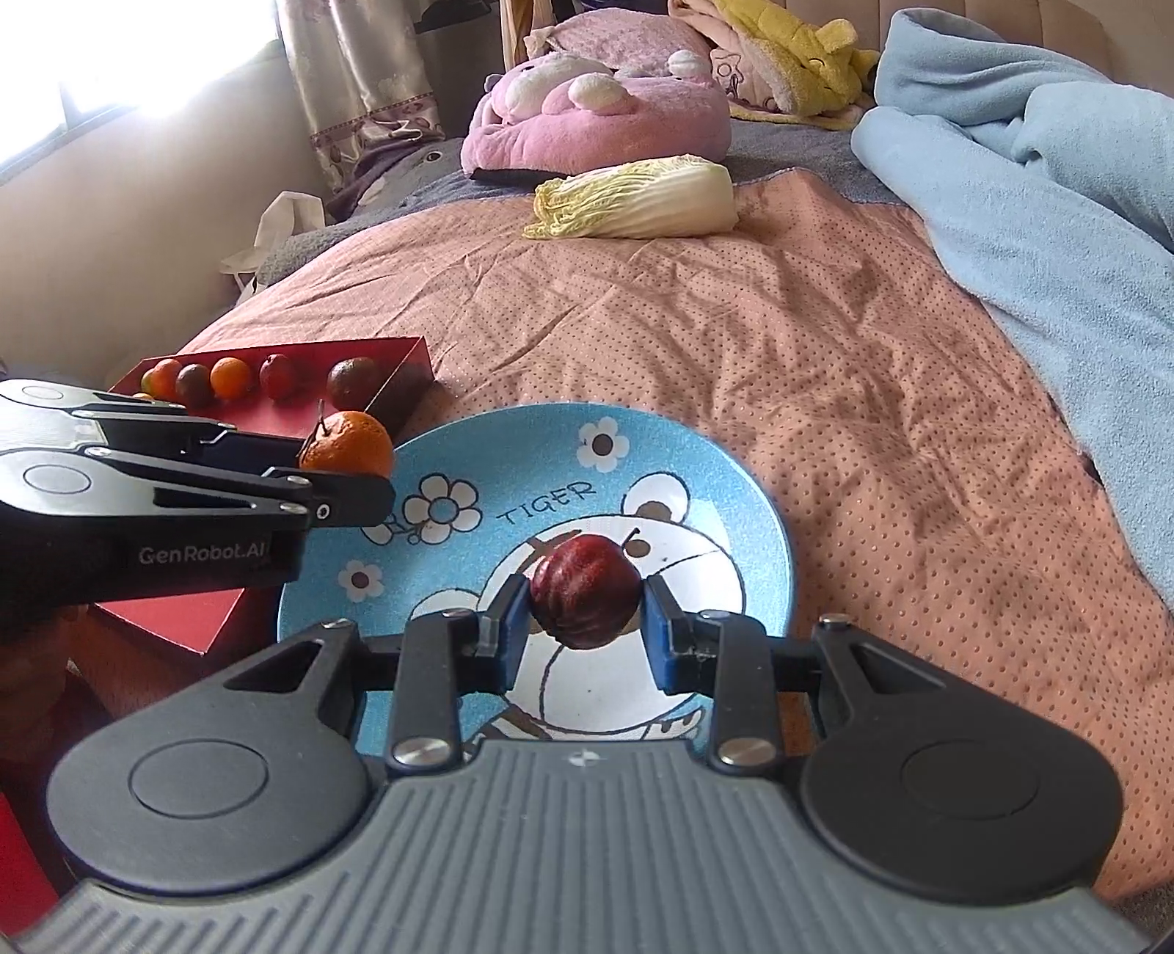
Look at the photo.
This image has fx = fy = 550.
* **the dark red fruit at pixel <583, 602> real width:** 0.028 m.
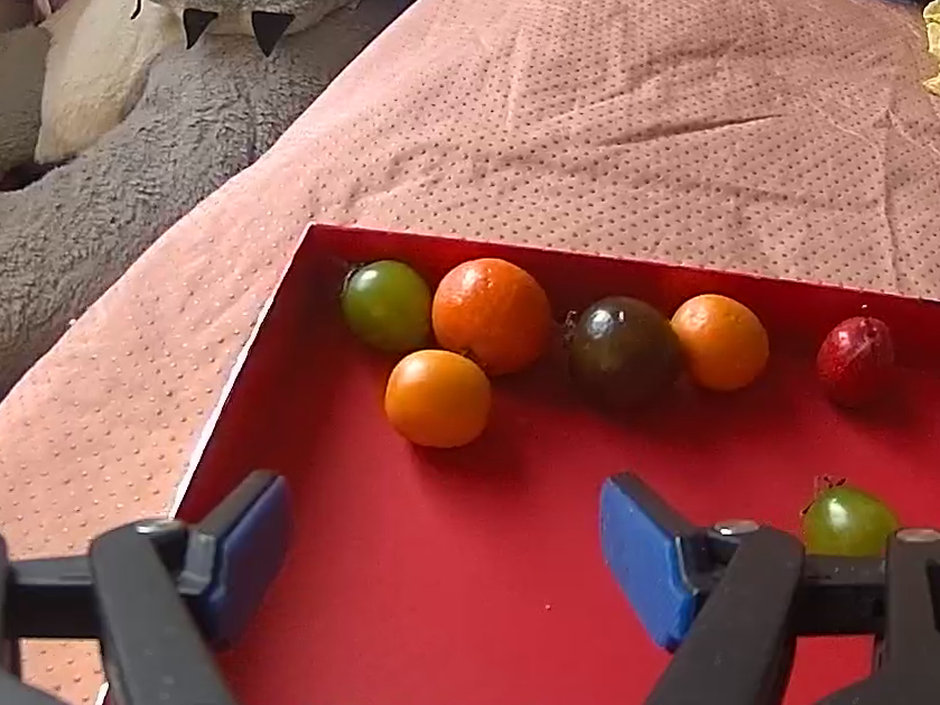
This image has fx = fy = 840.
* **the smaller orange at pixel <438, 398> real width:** 0.034 m.
